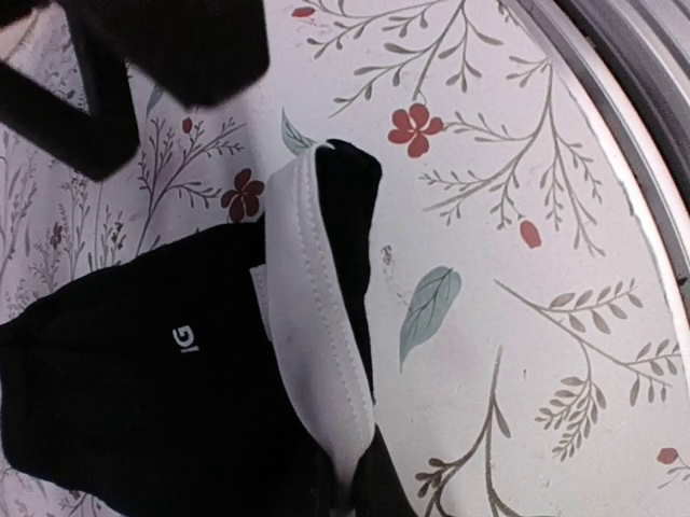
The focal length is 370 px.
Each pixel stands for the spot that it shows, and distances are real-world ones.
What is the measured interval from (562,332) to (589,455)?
40 mm

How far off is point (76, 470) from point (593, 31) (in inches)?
11.39

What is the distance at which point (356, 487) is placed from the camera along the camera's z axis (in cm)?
6.9

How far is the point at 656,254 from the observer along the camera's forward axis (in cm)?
8.4

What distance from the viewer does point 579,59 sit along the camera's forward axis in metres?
0.115

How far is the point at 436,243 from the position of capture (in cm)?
10.5

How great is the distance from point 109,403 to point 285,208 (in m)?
0.105

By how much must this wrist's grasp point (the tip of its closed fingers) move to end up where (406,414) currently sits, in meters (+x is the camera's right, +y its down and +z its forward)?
(0.018, -0.006, 0.004)

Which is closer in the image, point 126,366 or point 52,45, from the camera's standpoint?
point 126,366

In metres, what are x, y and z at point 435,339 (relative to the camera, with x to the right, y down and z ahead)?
(0.026, 0.024, 0.100)

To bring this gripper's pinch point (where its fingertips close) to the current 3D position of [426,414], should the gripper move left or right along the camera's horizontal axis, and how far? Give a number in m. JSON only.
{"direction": "right", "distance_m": 0.024}

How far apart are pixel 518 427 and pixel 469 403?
0.054 feet

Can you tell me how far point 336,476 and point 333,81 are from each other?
4.90 inches

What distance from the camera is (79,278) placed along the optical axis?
13.7 cm

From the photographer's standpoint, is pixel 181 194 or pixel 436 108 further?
pixel 181 194

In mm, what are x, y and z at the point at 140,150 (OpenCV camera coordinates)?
(-92, -47, 147)

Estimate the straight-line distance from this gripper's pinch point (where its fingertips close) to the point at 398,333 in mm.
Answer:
34

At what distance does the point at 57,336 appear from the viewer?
0.404 feet

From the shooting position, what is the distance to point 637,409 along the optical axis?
7.8cm

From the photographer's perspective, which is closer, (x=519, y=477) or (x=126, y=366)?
(x=519, y=477)

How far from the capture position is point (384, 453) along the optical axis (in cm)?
7.5

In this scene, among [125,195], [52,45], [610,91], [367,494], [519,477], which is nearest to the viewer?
[367,494]

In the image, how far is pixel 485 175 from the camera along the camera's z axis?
104 mm

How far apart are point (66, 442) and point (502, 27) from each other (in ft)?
0.795

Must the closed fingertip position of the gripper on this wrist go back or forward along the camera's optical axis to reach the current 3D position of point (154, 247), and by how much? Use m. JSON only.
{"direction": "forward", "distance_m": 0.040}

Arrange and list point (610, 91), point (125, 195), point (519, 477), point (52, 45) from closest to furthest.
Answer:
point (519, 477)
point (610, 91)
point (125, 195)
point (52, 45)

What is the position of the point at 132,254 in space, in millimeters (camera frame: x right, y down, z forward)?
(-87, 1, 136)
